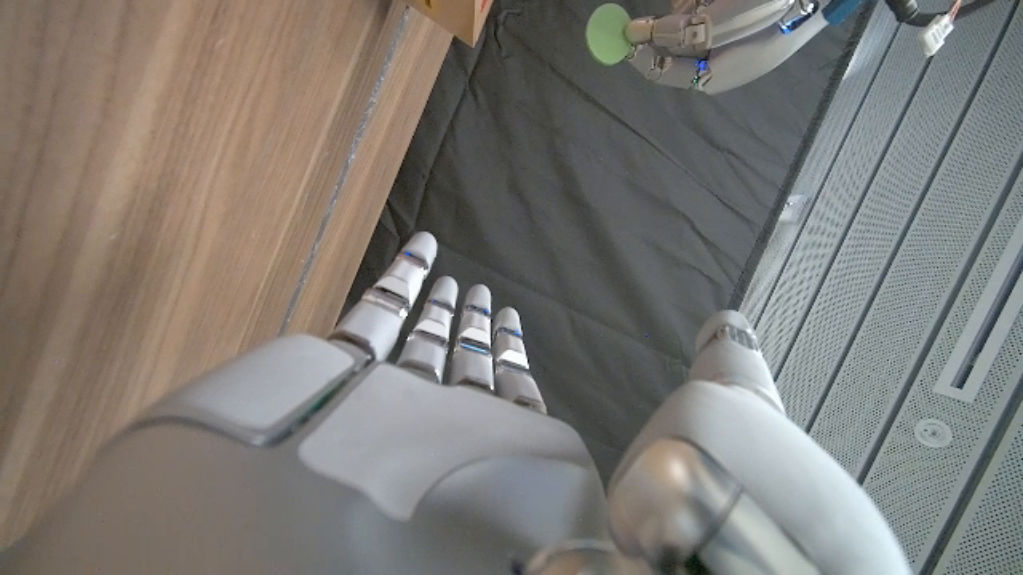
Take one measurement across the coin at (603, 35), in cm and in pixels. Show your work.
True span ≈ 3.7 cm
Endpoints: (585, 35), (625, 35)
Apparent span = 625 - 585 = 40 px
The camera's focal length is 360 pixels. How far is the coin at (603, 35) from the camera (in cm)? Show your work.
Distance = focal length * true span / apparent span = 360 * 3.7 / 40 = 33.3 cm
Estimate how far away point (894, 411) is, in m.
1.143
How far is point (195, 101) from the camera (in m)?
0.176
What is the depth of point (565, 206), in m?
0.766
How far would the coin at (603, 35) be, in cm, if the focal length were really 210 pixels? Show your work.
Distance = focal length * true span / apparent span = 210 * 3.7 / 40 = 19.4 cm
